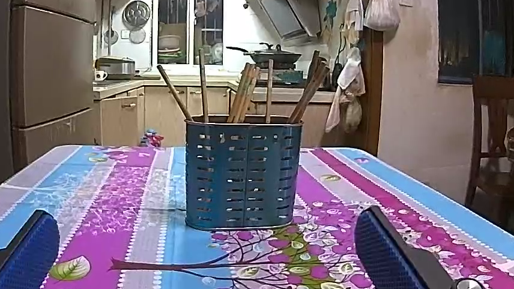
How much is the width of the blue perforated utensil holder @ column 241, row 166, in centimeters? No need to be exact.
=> 14 cm.
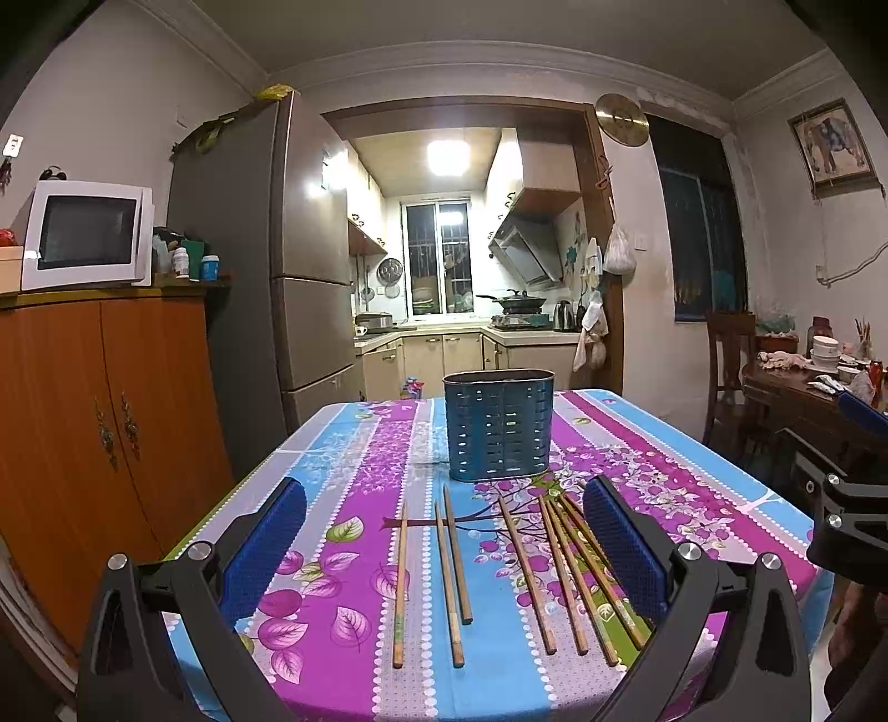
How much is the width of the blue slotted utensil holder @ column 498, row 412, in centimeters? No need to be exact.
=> 14 cm.
